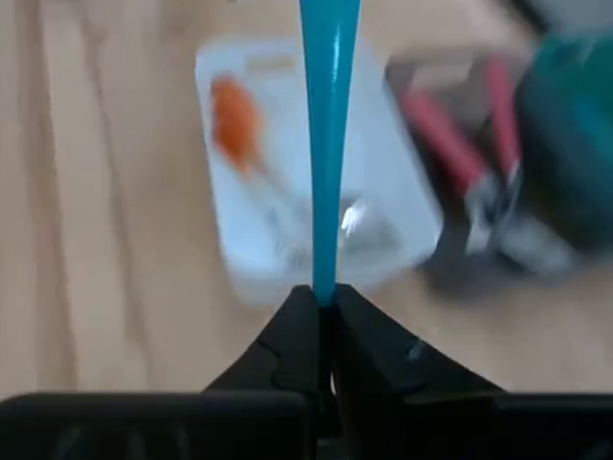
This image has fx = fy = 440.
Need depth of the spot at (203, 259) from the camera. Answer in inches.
12.7 inches

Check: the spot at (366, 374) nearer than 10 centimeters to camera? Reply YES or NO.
YES

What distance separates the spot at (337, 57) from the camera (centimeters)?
8.4 centimeters

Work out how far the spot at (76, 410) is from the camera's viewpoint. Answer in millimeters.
34 millimeters

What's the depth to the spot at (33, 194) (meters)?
0.325 meters

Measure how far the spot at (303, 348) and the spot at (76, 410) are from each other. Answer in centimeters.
4.2 centimeters

